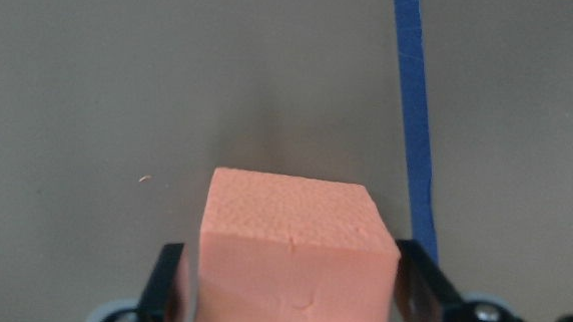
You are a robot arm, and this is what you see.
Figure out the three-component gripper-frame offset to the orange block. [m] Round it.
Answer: Right: 0.00 m, then up: 0.02 m, then back: 0.03 m
